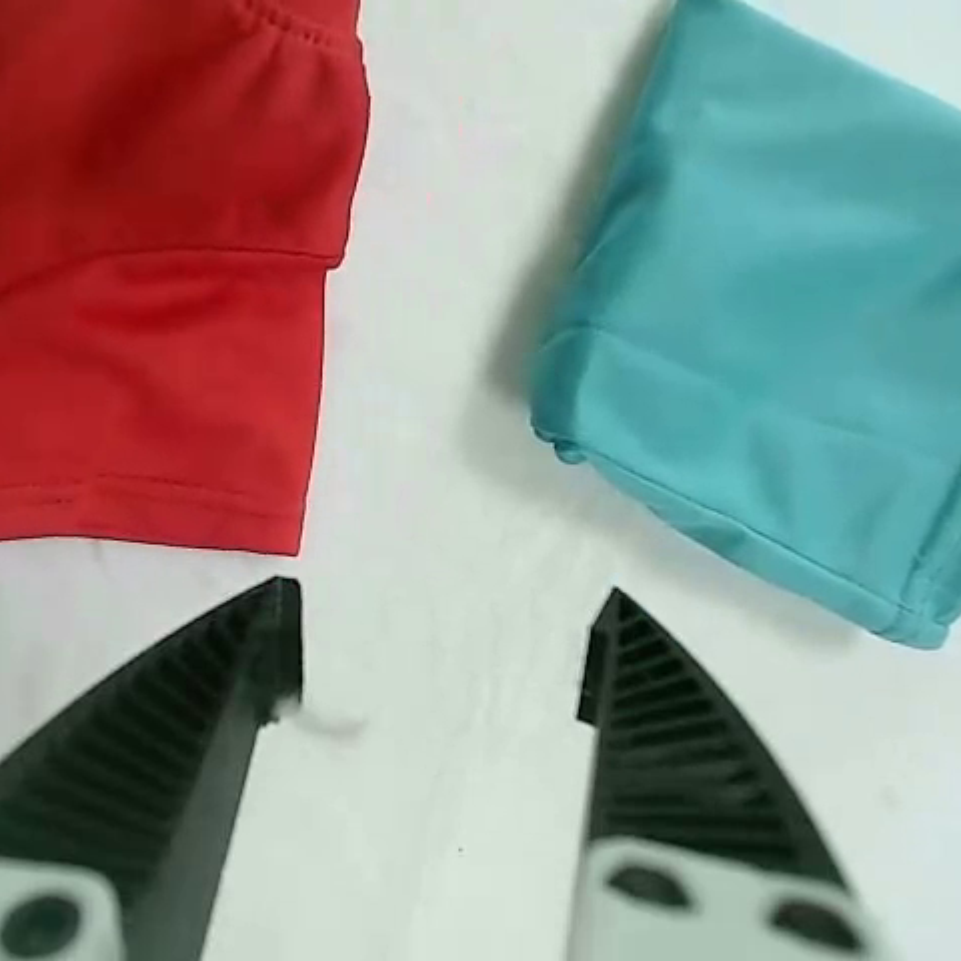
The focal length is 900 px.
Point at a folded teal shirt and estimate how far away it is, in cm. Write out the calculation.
Location: (781, 331)
Edge pixels: (711, 550), (918, 90)
Size in pixels = sqrt((918 - 711)**2 + (550 - 90)**2) = 504 px
True size ~ 13.8 cm
Depth = focal length * true size / size in pixels = 900 * 13.8 / 504 = 24.6 cm
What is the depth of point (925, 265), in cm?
25.0
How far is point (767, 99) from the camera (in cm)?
24.3
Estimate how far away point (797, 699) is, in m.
0.282
